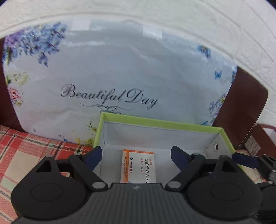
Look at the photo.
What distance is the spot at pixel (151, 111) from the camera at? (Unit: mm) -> 234mm.
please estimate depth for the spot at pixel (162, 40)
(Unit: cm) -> 16.2cm.
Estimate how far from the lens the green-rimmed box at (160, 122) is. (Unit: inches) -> 9.5in.
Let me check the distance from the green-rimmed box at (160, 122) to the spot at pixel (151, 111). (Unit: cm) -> 2.8cm.
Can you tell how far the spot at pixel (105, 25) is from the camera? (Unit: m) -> 0.145m.
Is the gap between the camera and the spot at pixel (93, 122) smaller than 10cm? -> No.
